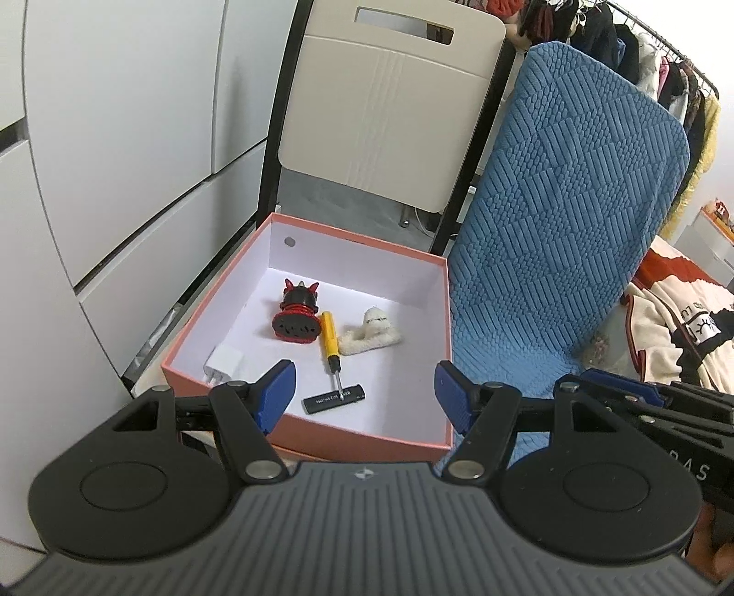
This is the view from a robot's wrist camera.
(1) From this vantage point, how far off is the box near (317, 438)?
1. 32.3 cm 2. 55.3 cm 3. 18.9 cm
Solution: 1. 32.3 cm
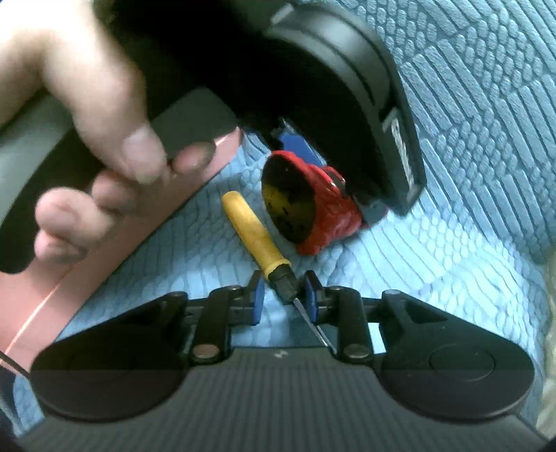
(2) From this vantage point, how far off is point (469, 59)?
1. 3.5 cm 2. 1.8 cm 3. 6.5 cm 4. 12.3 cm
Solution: 4. 12.3 cm
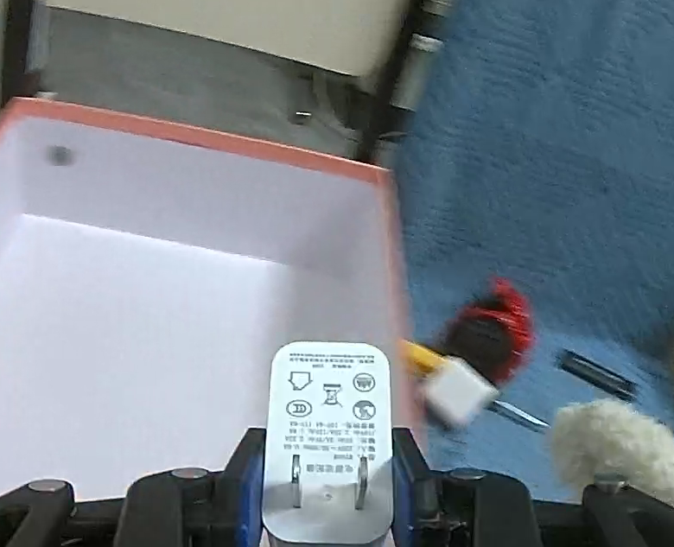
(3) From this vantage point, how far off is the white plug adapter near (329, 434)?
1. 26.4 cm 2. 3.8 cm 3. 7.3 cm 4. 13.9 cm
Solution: 4. 13.9 cm
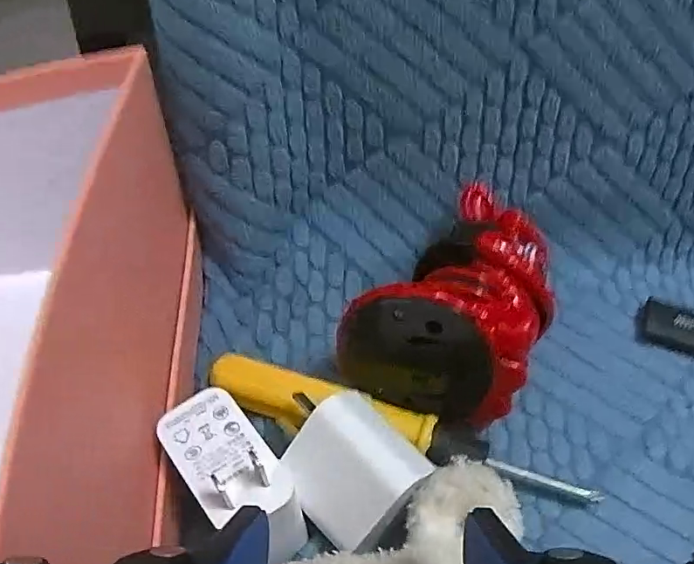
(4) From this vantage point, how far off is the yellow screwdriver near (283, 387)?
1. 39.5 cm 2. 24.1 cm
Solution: 2. 24.1 cm
